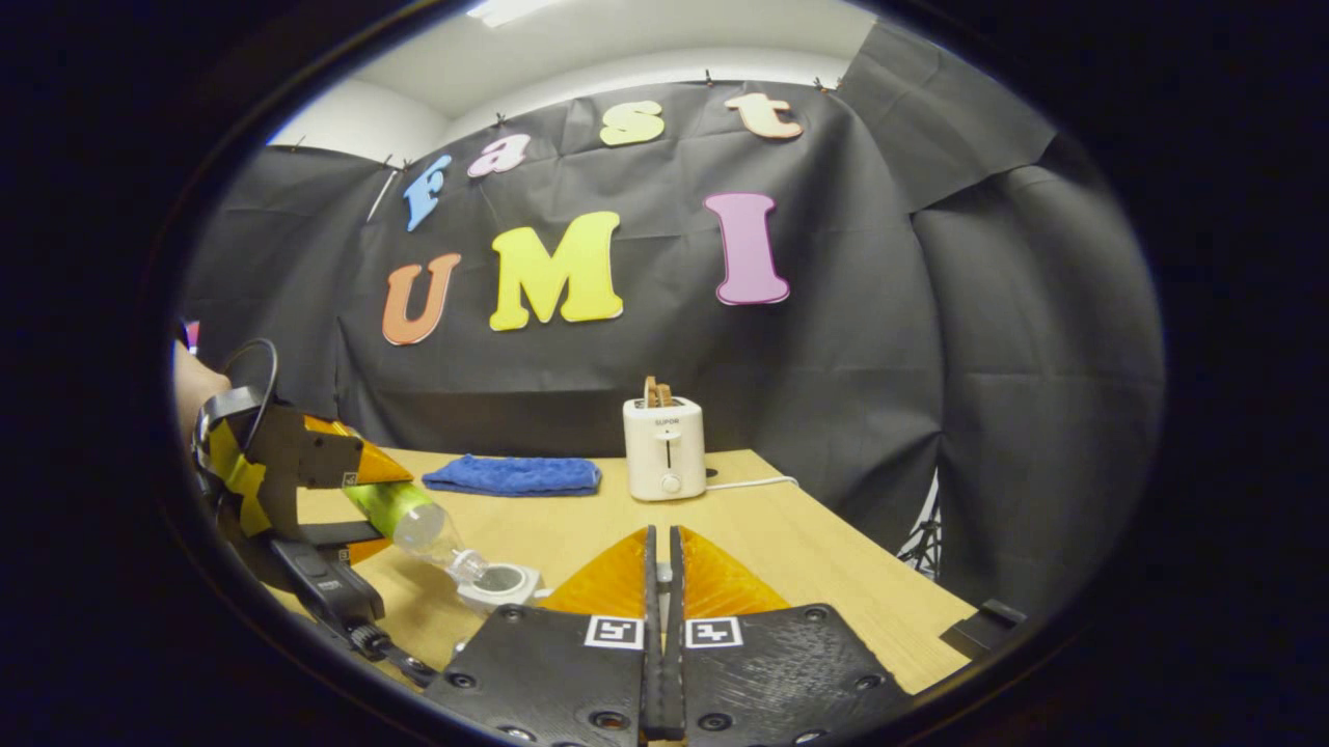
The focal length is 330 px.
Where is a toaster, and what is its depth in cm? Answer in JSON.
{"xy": [665, 448], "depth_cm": 50.1}
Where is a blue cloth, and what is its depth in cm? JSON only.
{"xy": [514, 474], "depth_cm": 56.6}
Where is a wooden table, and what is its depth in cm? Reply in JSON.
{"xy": [832, 581], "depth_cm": 24.3}
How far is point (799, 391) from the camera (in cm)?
71.1
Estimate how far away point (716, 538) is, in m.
0.38
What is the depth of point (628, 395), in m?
0.74
